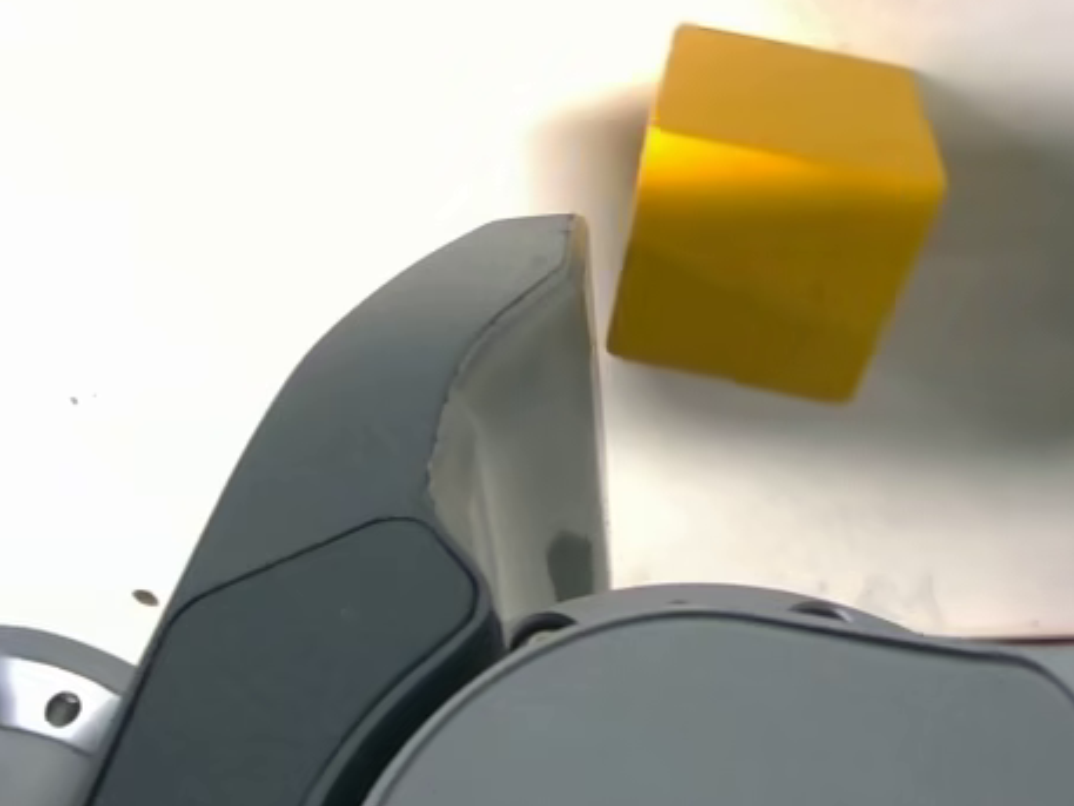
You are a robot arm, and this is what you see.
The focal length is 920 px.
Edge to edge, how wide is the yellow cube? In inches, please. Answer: 1.6 inches
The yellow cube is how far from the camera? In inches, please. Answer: 4.8 inches
